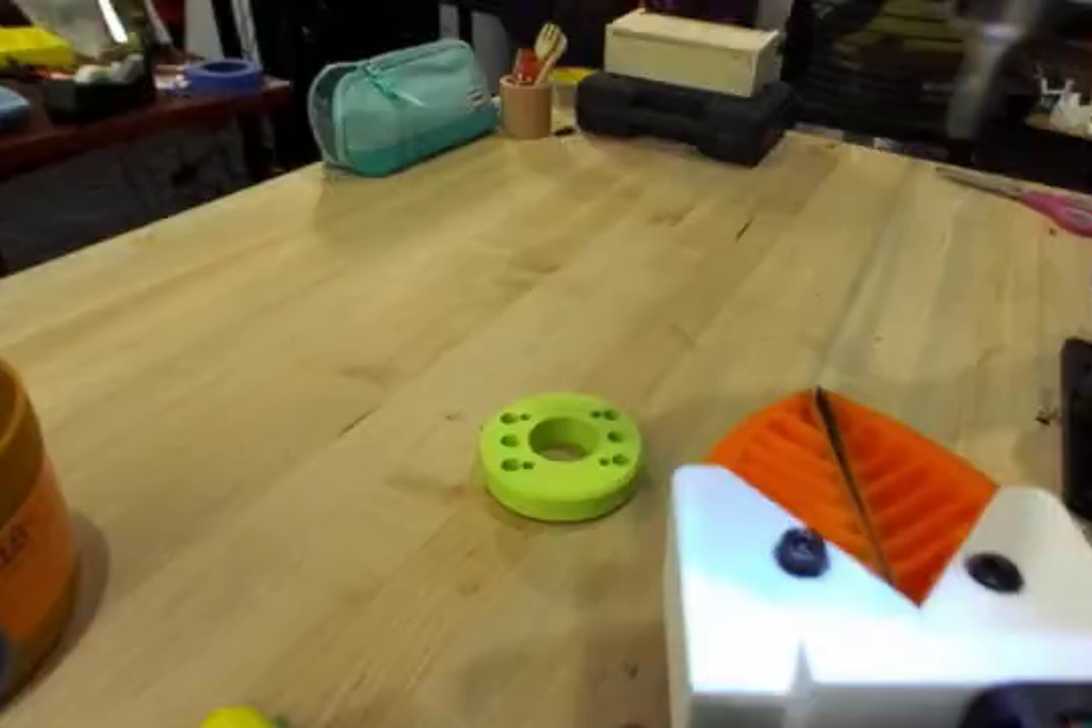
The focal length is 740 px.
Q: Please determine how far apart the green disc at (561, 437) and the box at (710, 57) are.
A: About 60.5 centimeters, straight-line.
